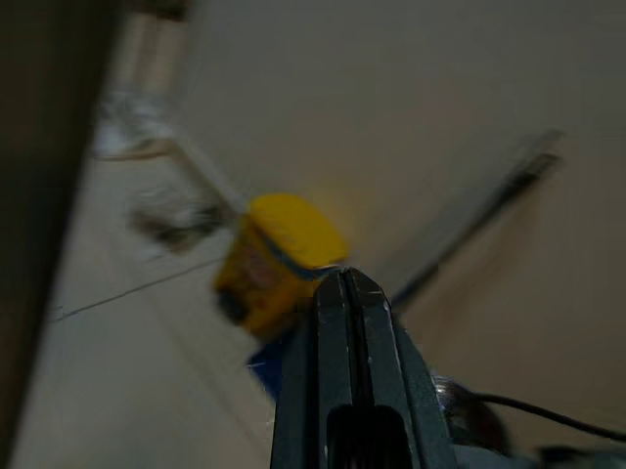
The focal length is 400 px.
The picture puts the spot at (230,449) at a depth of 85.7cm.
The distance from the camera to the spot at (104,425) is 80.8cm.
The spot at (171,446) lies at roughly 82.4cm from the camera.
